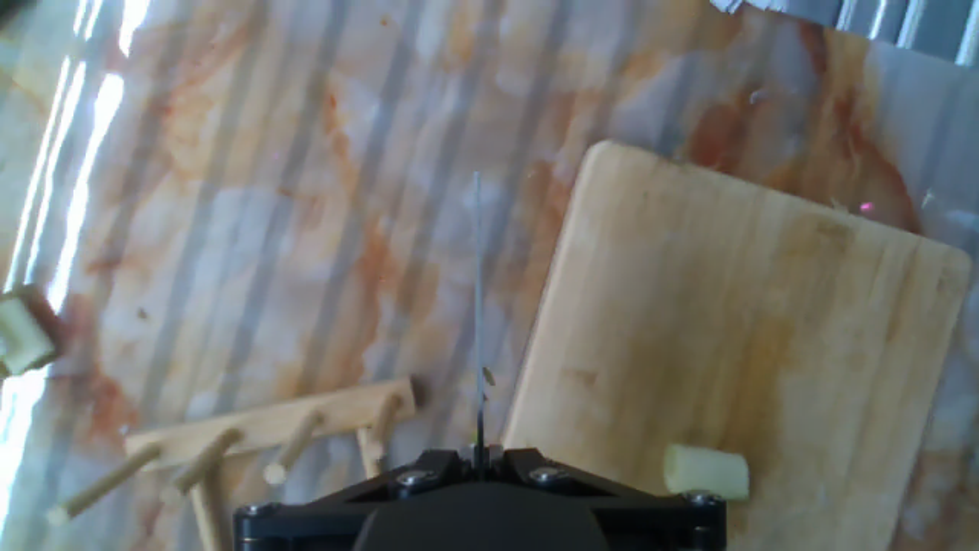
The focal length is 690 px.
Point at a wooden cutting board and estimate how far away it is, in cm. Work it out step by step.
Pixel: (745, 319)
Edges: (542, 305), (924, 421)
Size in pixels = √((924 - 542)² + (421 - 305)²) = 399 px
Actual size ≈ 23.7 cm
Depth = focal length · actual size / size in pixels = 690 · 23.7 / 399 = 41.0 cm
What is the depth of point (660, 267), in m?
0.387
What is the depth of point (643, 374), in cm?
39.0
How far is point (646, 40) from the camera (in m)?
0.399
